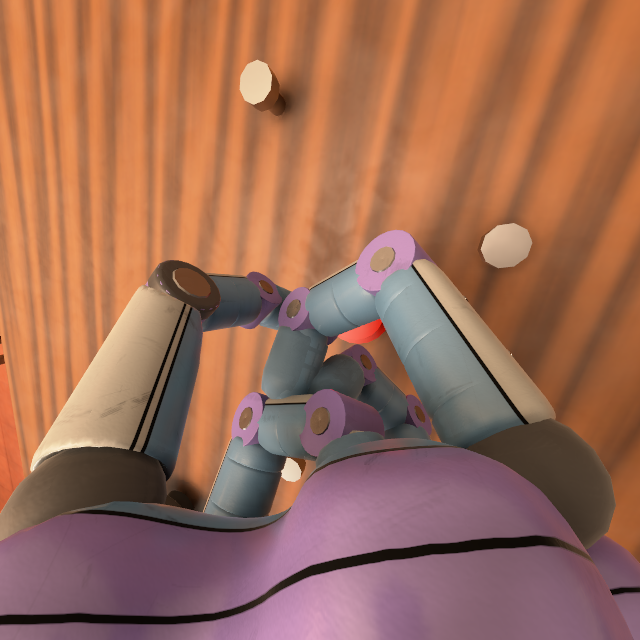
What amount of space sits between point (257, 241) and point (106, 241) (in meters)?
0.196

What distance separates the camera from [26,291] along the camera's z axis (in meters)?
0.387

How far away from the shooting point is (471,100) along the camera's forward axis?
0.182 metres

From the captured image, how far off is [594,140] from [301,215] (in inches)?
7.60

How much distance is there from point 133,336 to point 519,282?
22.6 centimetres

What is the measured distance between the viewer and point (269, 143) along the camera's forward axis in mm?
231

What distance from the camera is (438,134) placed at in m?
0.192

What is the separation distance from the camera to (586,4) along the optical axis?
0.156 meters

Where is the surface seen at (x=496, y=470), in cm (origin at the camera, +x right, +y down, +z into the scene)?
(1.9, 1.6, 3.0)

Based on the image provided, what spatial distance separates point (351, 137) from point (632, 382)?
0.257 m

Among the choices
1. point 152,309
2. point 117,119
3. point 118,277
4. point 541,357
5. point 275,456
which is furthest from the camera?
point 118,277

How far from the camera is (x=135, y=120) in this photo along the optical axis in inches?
10.61

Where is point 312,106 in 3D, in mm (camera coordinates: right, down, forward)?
(-6, -164, 214)

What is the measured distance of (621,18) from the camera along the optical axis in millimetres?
153

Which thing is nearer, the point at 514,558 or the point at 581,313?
the point at 514,558

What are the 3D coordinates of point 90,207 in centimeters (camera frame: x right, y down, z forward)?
(-25.7, -12.6, 31.3)

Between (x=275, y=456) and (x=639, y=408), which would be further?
(x=639, y=408)

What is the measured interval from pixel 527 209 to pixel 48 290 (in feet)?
1.741

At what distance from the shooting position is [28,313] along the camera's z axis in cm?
39.7

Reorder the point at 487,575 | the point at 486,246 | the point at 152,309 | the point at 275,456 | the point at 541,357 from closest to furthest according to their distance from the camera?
the point at 487,575 → the point at 152,309 → the point at 275,456 → the point at 486,246 → the point at 541,357

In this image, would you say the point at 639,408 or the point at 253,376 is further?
the point at 253,376

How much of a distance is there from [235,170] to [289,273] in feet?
0.334

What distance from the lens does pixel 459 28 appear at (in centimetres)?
17.6
